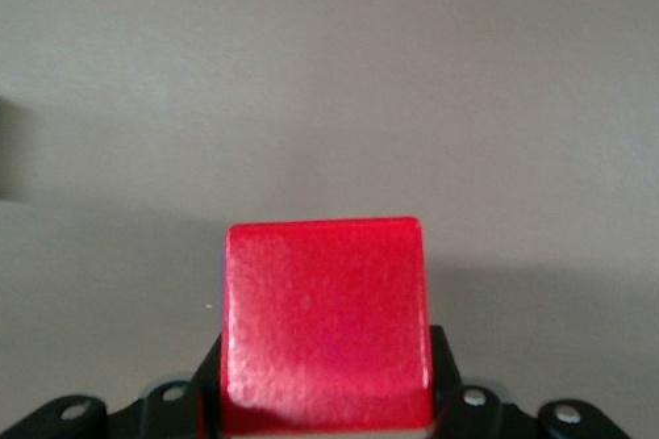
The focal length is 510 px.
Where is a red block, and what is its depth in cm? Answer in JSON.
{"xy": [326, 343], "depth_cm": 12.5}
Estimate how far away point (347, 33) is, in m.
0.274
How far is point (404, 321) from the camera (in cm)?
12.7
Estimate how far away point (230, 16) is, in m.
0.274
